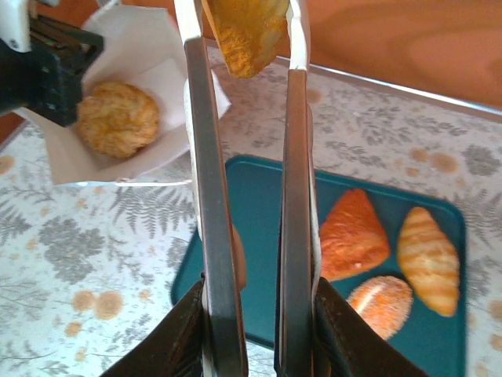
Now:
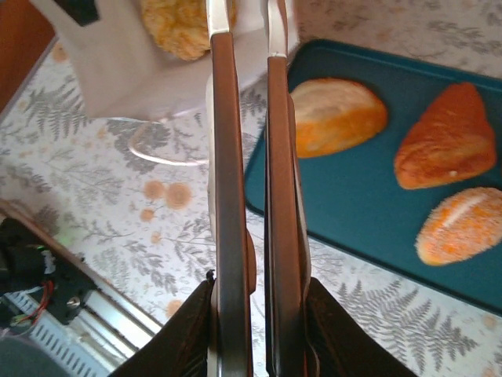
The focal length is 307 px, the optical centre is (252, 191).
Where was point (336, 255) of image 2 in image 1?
[268, 354]
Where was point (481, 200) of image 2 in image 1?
[382, 288]
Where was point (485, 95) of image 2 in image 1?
[375, 197]
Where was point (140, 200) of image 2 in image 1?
[66, 313]
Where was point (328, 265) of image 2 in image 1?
[260, 366]
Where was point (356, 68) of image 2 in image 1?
[273, 178]
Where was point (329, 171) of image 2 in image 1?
[255, 270]
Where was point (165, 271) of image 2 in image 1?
out of view
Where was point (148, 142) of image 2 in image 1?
[81, 251]
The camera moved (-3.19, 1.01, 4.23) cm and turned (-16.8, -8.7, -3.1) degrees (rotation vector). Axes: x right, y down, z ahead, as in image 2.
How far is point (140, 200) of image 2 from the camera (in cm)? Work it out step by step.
Same point in image 1: (66, 313)
Lens distortion: small
Without the rotation = (66, 313) rotated by (16.8, 8.7, 3.1) degrees = (131, 205)
Shift in x = 131 - 140 = -9 px, too small to triangulate
Depth by eye: about 45.6 cm
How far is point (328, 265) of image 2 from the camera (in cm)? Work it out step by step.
Same point in image 1: (260, 366)
Lens distortion: small
Without the rotation = (260, 366) rotated by (16.8, 8.7, 3.1) degrees = (298, 264)
Shift in x = 298 - 328 = -30 px
Pixels from centre = 298 - 252 = 46 px
Depth = (focal length * move right - pixels from centre * move ahead) / shift = (307 * (-3.19) - 46 * 4.23) / (-30) = (-979.33 - 194.58) / (-30) = -1173.91 / (-30) = 39.1 cm
